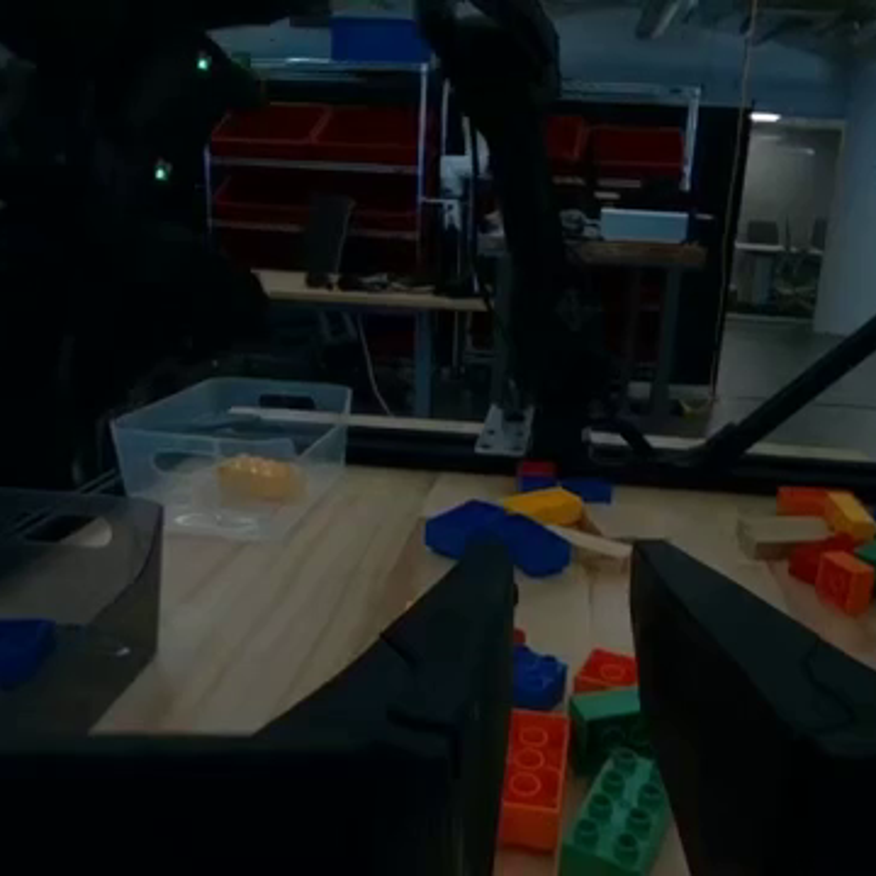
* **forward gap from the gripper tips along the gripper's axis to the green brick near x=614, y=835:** 13.9 centimetres
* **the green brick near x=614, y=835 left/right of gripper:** Right
